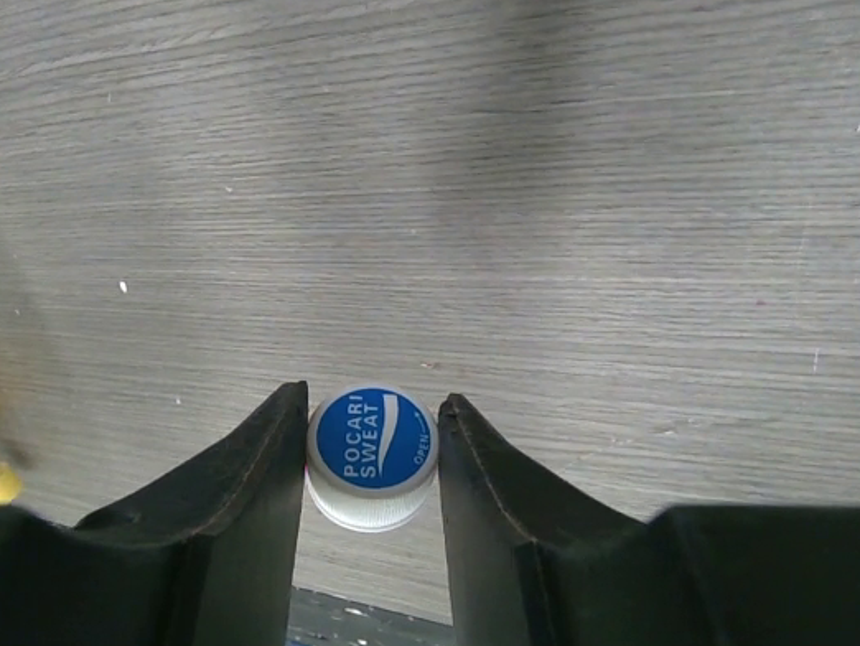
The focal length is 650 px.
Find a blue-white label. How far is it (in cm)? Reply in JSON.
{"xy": [374, 435], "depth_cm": 13.8}
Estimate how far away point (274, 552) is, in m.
0.105
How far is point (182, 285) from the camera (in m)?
0.265
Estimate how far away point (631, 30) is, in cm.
15.8
